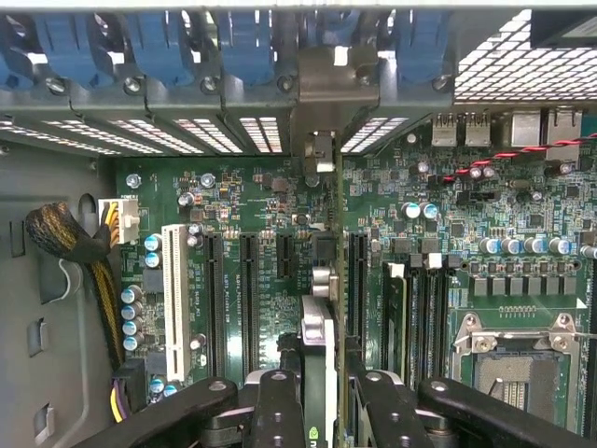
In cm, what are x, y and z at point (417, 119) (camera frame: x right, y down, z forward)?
(3.8, -3.5, 11.6)

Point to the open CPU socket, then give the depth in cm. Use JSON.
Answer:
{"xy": [517, 358], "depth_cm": 21.5}

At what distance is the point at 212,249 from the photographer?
206 millimetres

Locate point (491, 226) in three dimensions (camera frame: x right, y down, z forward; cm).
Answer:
(11.2, -0.1, 21.1)

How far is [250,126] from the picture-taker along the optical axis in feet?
0.41

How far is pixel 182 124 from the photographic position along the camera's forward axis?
12.0cm

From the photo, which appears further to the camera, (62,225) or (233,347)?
(233,347)

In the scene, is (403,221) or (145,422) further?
(403,221)

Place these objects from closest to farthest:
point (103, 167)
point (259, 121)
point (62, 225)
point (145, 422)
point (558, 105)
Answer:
point (145, 422) → point (259, 121) → point (62, 225) → point (558, 105) → point (103, 167)

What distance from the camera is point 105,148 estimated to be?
0.17 meters

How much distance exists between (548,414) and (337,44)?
0.812 ft

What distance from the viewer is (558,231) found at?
0.21 meters

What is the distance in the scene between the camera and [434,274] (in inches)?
7.90

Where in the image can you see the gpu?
(319, 327)

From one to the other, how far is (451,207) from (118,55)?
18.1cm

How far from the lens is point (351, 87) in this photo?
0.10 m

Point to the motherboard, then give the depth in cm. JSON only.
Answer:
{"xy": [186, 201], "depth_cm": 20.1}

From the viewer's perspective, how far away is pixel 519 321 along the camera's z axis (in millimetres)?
215

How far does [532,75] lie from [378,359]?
16.1cm

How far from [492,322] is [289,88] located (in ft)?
0.62
